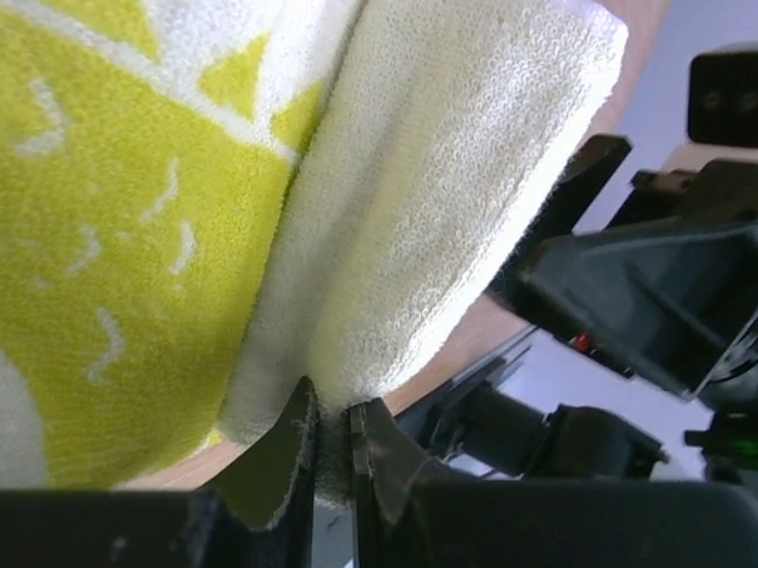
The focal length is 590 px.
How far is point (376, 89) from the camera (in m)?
0.14
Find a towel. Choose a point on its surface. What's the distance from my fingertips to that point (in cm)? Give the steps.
Where the fingertips would meet: pixel (337, 394), depth ≈ 14.9 cm
Towel: pixel (479, 67), depth ≈ 12.7 cm
Ahead = object depth - fingertip depth = 12.7 - 14.9 = -2.2 cm
Right of the fingertips ≈ 3.2 cm
Down from the fingertips ≈ -7.4 cm
Total distance = sqrt(ahead^2 + right^2 + down^2) = sqrt((-2.2)^2 + 3.2^2 + (-7.4)^2) = 8.4 cm
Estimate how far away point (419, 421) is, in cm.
41.6
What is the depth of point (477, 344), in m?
0.49
